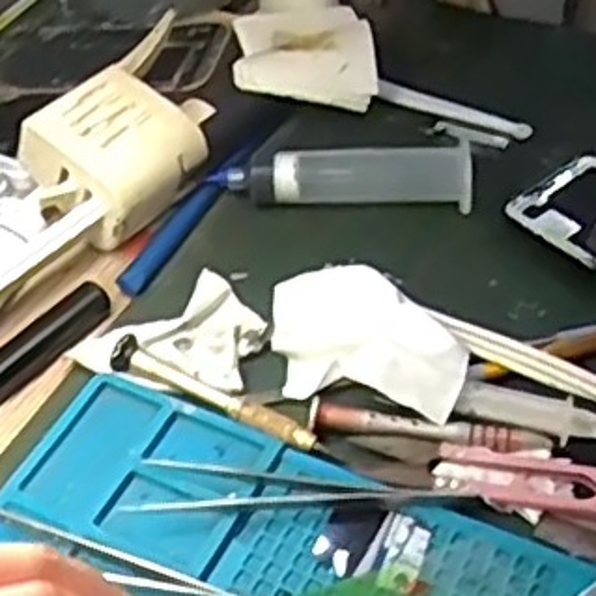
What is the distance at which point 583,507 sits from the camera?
0.39 metres

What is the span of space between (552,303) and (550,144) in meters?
0.12

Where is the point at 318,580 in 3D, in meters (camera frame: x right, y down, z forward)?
(0.007, 0.101, 0.383)

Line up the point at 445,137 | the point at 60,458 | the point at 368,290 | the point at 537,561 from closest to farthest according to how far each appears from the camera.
the point at 537,561
the point at 60,458
the point at 368,290
the point at 445,137

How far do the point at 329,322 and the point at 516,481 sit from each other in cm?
10.3

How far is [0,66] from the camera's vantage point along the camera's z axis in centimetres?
61.0

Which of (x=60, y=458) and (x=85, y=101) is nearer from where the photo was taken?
(x=60, y=458)

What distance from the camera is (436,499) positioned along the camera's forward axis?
1.312ft

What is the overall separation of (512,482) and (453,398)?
0.04m

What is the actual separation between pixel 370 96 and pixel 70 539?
0.961 ft

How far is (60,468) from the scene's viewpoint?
42.1 centimetres

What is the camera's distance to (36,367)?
0.46 metres

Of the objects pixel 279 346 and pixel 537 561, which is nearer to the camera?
pixel 537 561

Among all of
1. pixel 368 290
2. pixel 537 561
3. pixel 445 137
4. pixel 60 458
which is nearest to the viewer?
pixel 537 561

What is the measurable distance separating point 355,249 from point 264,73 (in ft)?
0.37

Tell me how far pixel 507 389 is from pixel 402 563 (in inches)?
3.30

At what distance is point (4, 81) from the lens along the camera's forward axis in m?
0.60

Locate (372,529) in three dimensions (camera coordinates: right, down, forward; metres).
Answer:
(0.028, 0.086, 0.397)

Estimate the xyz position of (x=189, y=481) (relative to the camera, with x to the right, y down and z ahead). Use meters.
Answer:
(-0.042, 0.070, 0.410)

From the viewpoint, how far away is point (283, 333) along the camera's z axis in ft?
1.51

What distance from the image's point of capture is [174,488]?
41.0cm

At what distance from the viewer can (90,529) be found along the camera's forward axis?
39.6 centimetres

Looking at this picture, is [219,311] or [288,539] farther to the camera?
[219,311]
